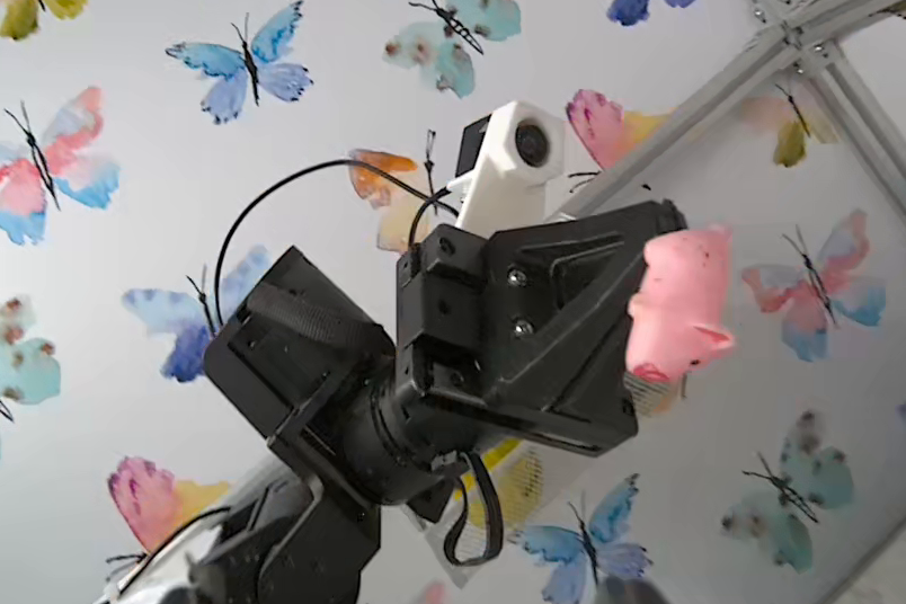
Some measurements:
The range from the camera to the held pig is 9.1 inches.
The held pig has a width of 1.1 inches.
